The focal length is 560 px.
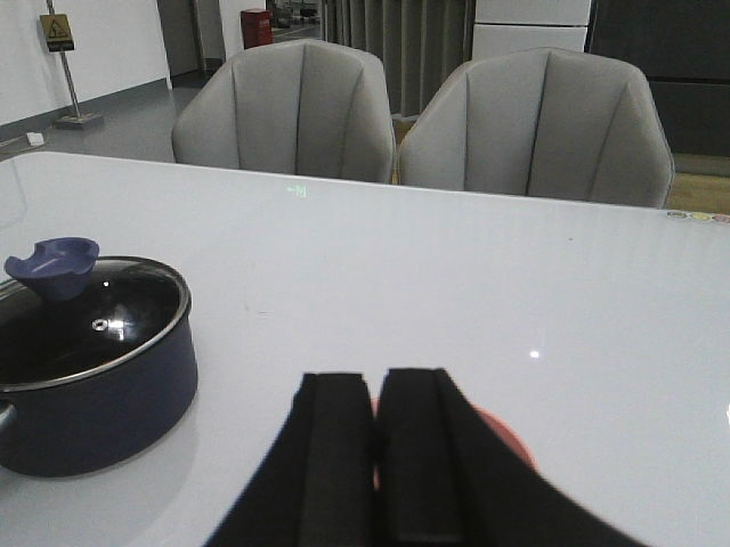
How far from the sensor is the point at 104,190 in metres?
0.877

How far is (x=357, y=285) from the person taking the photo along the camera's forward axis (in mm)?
605

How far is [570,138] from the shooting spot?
978 mm

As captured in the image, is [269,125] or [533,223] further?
[269,125]

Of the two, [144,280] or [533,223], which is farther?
[533,223]

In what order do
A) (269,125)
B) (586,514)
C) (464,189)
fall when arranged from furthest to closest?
(269,125)
(464,189)
(586,514)

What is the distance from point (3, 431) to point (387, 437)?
1.155 ft

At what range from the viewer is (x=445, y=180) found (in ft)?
3.404

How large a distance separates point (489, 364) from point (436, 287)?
5.23 inches

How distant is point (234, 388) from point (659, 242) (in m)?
0.514

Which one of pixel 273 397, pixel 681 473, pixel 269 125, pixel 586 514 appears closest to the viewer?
pixel 586 514

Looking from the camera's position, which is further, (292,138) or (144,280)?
(292,138)

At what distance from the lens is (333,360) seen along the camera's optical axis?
0.494 meters

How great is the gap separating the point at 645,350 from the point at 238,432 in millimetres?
351

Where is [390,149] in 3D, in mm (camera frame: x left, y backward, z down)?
(-39, -1014, -204)

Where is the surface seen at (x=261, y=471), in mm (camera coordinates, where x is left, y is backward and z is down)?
(16, -84, 31)

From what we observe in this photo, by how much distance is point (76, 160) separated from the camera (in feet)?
3.334

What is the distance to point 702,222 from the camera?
0.701m

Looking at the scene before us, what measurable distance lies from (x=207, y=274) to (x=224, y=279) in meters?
0.026

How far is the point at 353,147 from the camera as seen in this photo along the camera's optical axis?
1076 mm

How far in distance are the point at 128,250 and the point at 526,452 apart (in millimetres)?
532

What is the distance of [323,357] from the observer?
497 millimetres

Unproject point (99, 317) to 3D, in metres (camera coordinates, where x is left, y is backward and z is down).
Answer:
(0.194, -0.405, 0.040)
